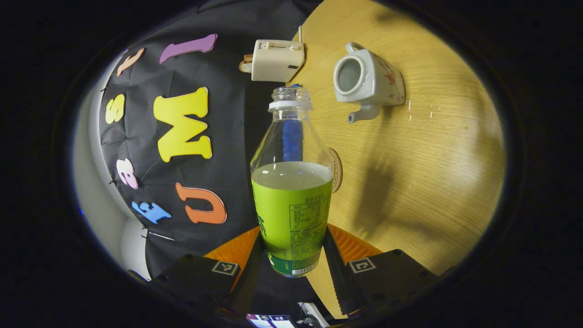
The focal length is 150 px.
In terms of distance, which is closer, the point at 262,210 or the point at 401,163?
the point at 262,210

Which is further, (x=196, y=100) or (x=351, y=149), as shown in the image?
(x=196, y=100)

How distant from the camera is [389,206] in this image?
142mm

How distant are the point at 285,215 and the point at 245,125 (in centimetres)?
53.9

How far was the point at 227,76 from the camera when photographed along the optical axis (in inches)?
17.02

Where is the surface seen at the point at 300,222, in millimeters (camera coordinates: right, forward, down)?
(6, 88, 40)

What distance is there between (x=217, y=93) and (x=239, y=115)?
0.150 meters

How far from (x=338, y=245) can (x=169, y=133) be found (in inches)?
28.50

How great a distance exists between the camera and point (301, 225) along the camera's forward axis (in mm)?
89

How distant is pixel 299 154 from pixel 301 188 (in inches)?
0.92

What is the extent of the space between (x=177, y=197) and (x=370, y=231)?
0.844 meters

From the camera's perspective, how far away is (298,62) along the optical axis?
299 mm

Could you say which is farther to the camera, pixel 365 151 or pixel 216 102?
pixel 216 102

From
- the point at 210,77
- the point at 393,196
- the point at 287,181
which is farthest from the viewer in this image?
the point at 210,77

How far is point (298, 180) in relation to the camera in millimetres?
83

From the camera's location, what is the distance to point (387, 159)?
0.486ft

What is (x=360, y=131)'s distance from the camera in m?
0.188

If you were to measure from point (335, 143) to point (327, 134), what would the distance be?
3.5 cm

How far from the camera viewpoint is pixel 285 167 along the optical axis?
0.084m

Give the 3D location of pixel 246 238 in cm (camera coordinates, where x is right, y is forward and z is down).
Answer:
(-3.9, 10.8, 6.8)

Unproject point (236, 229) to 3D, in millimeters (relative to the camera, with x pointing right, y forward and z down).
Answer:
(-309, 717, 398)

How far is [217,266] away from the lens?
2.25 inches

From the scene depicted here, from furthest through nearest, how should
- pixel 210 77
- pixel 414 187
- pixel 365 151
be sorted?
1. pixel 210 77
2. pixel 365 151
3. pixel 414 187
